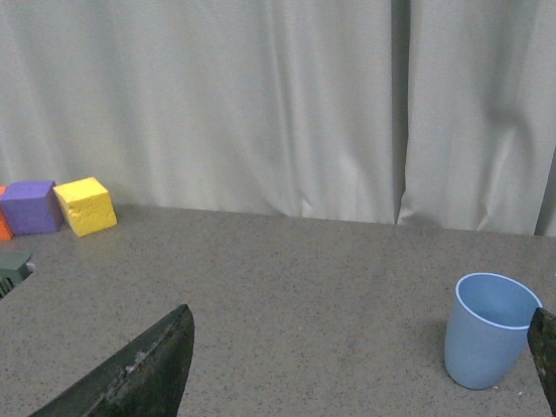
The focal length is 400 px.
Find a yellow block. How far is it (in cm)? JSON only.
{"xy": [86, 206], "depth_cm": 60.2}
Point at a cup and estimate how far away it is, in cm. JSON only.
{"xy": [491, 328], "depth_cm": 33.9}
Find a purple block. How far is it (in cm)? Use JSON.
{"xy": [32, 206], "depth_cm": 59.2}
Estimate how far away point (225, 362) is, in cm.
42.4
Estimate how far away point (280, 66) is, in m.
0.558
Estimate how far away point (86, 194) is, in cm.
60.0
